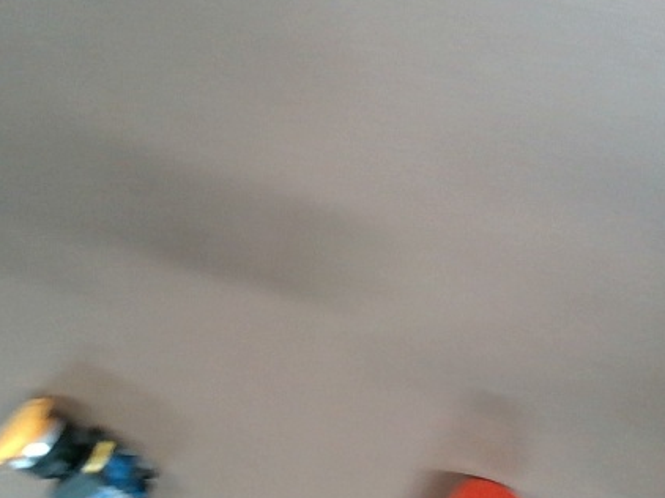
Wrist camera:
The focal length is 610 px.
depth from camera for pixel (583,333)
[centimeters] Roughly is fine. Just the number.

29

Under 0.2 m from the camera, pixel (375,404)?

No.

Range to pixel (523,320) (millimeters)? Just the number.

284

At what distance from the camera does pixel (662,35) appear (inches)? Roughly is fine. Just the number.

9

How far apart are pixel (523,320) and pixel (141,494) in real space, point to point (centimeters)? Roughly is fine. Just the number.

22

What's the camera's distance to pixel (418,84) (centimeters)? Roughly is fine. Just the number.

24

